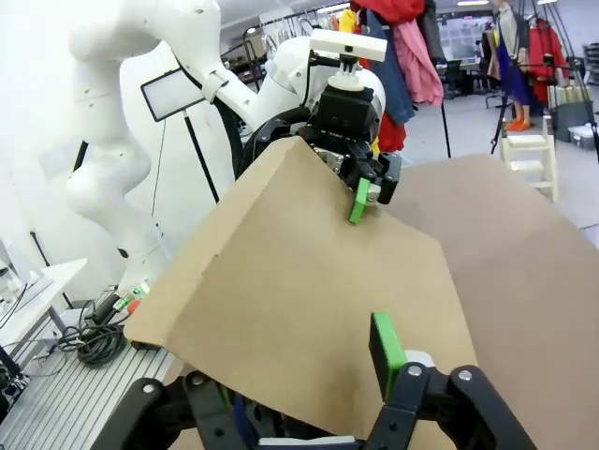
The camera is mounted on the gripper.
point (38, 43) range from camera: 134 centimeters
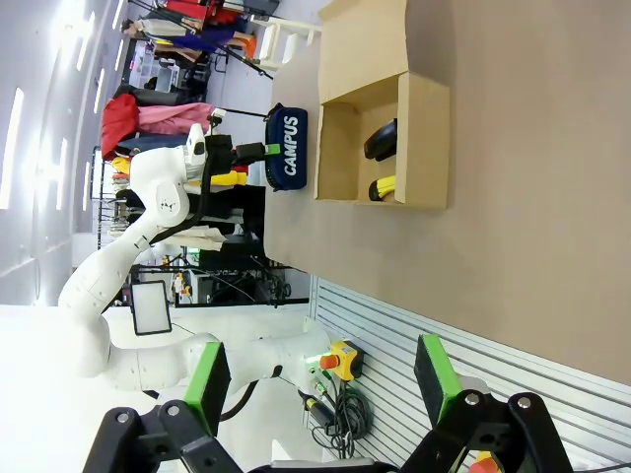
point (325, 234) range from camera: 78 centimeters
